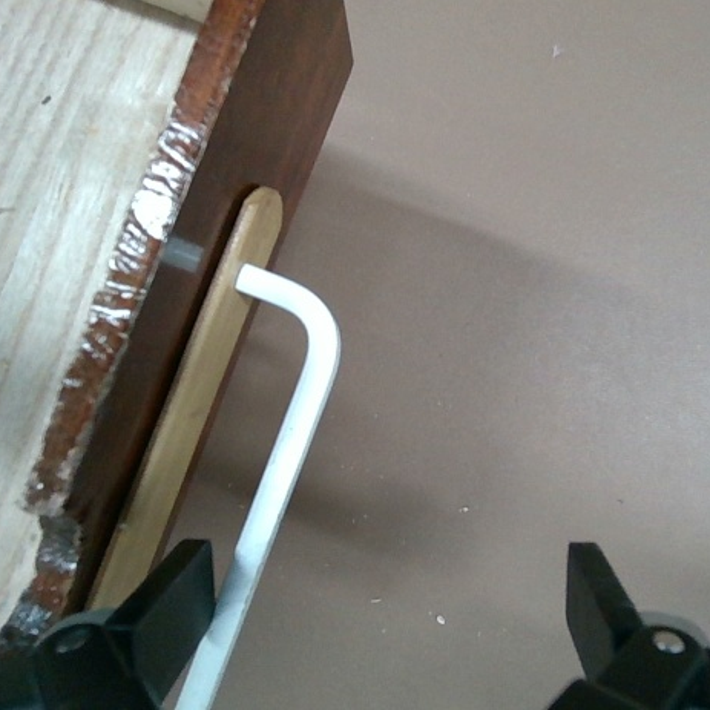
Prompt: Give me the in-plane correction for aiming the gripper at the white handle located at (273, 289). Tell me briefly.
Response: 24 millimeters left and 78 millimeters up.

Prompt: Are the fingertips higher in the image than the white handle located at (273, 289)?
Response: No.

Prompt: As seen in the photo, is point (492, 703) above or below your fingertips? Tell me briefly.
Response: In the photo, point (492, 703) is below the fingertips.

